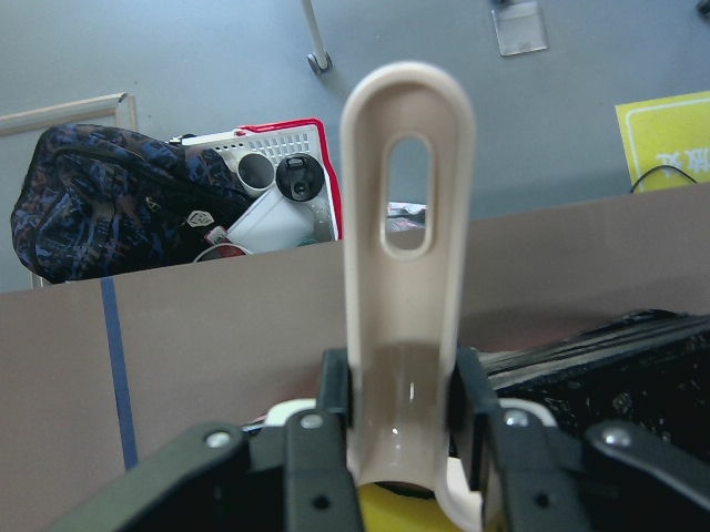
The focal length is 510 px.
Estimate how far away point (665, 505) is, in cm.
9.1
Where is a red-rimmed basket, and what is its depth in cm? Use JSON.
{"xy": [277, 178], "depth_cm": 104.1}
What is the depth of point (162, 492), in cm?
8.5
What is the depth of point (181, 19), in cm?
136.5
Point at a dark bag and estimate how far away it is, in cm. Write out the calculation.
Pixel: (122, 211)
Opposite edges: (13, 210), (237, 180)
Apparent size = √((237 − 13)² + (210 − 180)²) = 226 px
Actual size ≈ 42.9 cm
Distance from the camera = focal length × actual size / apparent size = 510 × 42.9 / 226 = 96.8 cm
